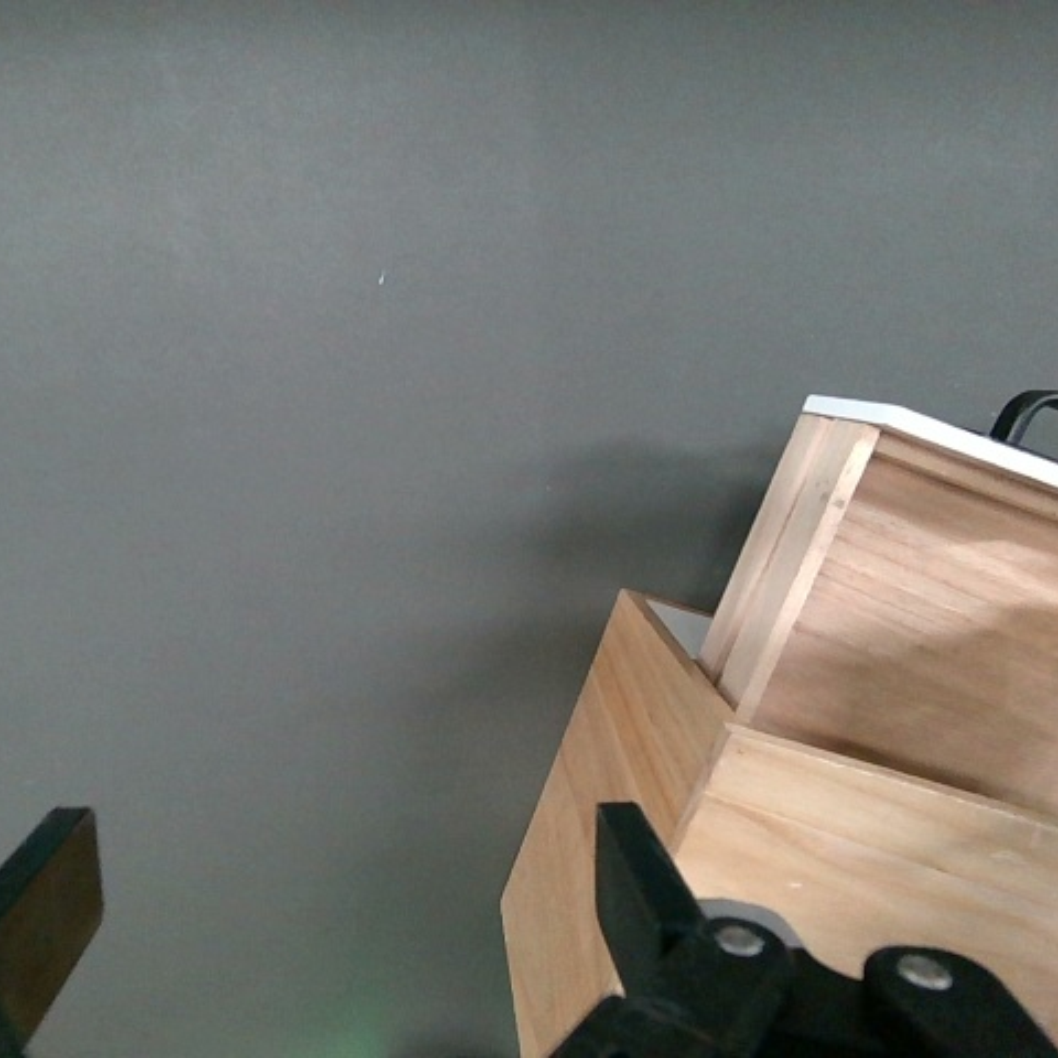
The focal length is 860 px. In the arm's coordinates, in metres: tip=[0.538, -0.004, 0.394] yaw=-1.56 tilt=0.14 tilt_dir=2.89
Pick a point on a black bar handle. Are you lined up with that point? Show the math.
Black bar handle: at (1030, 402)
Where the gripper would land: (408, 498)
Gap right in the image ≈ 0.288 m
Gap up in the image ≈ 0.066 m
Image right, in the arm's axes = (cos(yaw), sin(yaw)) = (cos(-1.56), sin(-1.56)) = (0.011, -1.000)
Image up, in the arm's axes = (-sin(yaw), cos(yaw)) = (1.000, 0.011)
Move = gap right × image right + gap up × image up = 0.288 × (0.011, -1.000) + 0.066 × (1.000, 0.011) = (0.069, -0.287) m
Goal = tip + move = (0.538, -0.004) + (0.069, -0.287) = (0.607, -0.291) m
Length of the move = √(0.069² + (-0.287)²) = 0.295 m
Lined up (within 0.02 m)? 0.295 ≥ 0.02, so no
